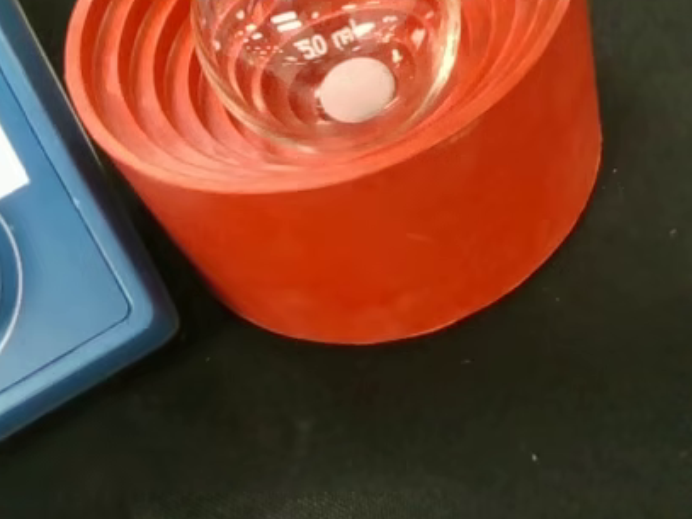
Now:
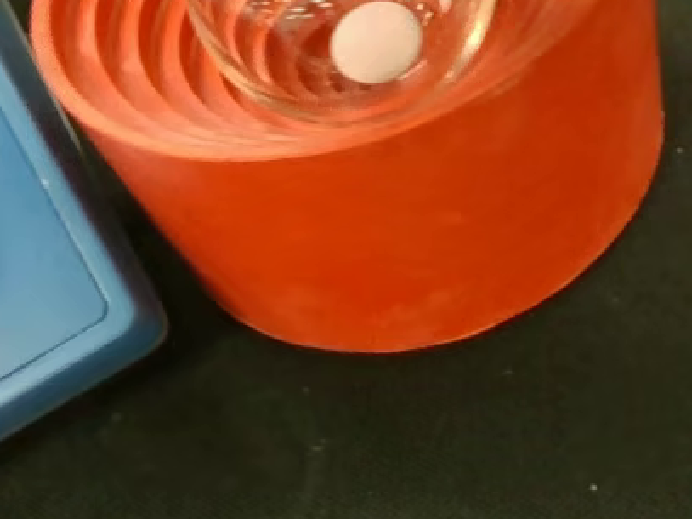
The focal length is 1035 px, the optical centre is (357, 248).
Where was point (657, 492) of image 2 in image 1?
[585, 461]
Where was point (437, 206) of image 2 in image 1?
[405, 227]
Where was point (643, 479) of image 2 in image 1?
[575, 450]
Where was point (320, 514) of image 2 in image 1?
[308, 480]
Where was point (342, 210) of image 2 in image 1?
[326, 230]
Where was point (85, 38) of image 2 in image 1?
[110, 77]
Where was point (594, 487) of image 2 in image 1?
[534, 457]
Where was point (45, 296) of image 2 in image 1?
[77, 299]
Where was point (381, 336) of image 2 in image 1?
[360, 330]
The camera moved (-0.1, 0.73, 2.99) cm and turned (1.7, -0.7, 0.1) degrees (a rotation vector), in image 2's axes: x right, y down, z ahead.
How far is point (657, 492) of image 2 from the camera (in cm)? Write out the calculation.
Match in image 1: (585, 461)
Lens distortion: small
Corrected for the turn = (585, 461) rotated by (-1.7, 0.7, -0.1) degrees = (600, 493)
Shift in x = 600 − 657 = -57 px
Pixels from centre = 600 − 357 = 243 px
Depth = (focal length × move right − pixels from centre × move ahead) ÷ shift = (1035 × (-0.1) − 243 × 2.99) ÷ (-57) = (-103.5 − 726.57) ÷ (-57) = -830.07 ÷ (-57) = 14.6 cm
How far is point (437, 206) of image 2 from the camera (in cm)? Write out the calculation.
Match in image 1: (405, 227)
Lens distortion: small
Corrected for the turn = (405, 227) rotated by (-1.7, 0.7, -0.1) degrees = (418, 258)
Shift in y = 258 − 206 = 52 px
Pixels from centre = 258 − 248 = 10 px
Depth = (focal length × move down − pixels from centre × move ahead) ÷ shift = (1035 × 0.73 − 10 × 2.99) ÷ 52 = (755.55 − 29.9) ÷ 52 = 725.65 ÷ 52 = 14.0 cm
